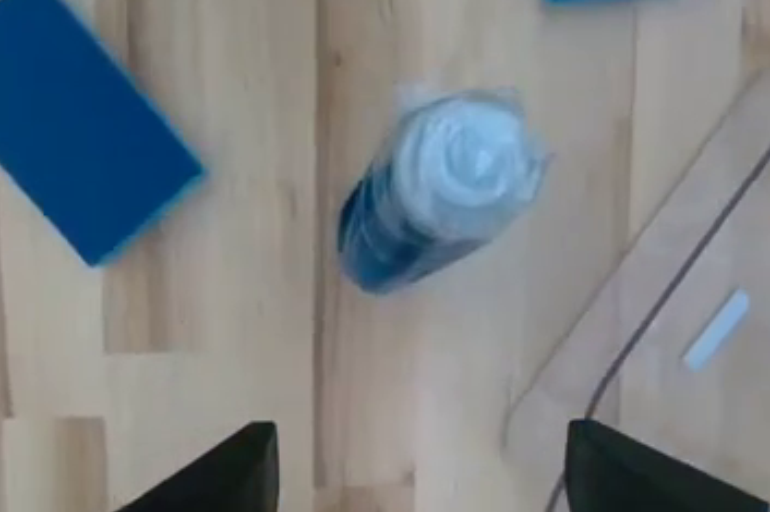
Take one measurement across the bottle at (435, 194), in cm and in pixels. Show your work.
Real size ≈ 3.3 cm
Endpoints: (396, 124), (468, 254)
Apparent size = √((468 − 396)² + (254 − 124)²) = 149 px
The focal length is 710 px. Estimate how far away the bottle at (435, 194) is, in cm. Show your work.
Distance from the camera = focal length × real size ÷ apparent size = 710 × 3.3 ÷ 149 = 15.7 cm
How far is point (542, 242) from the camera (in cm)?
31.2
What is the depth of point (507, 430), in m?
0.32
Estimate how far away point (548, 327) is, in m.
0.32
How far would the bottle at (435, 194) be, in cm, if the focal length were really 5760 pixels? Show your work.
Distance from the camera = focal length × real size ÷ apparent size = 5760 × 3.3 ÷ 149 = 127.6 cm
